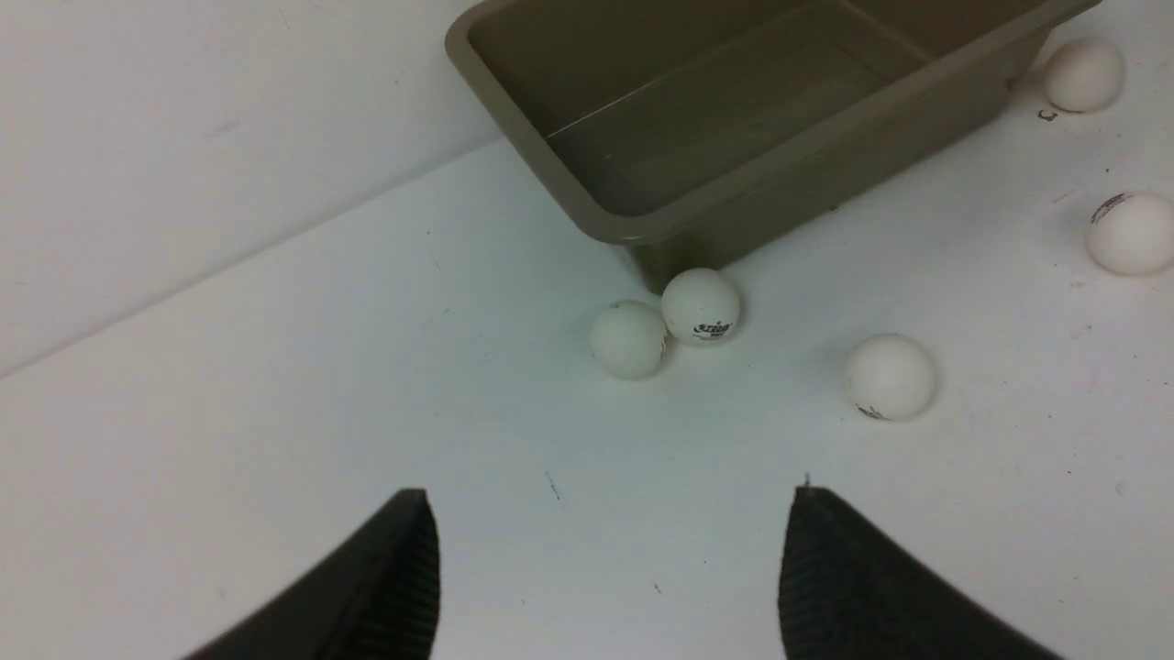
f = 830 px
Input: I'd like to know the width of the white table tennis ball at [699, 301].
Output: around 1.5 inches
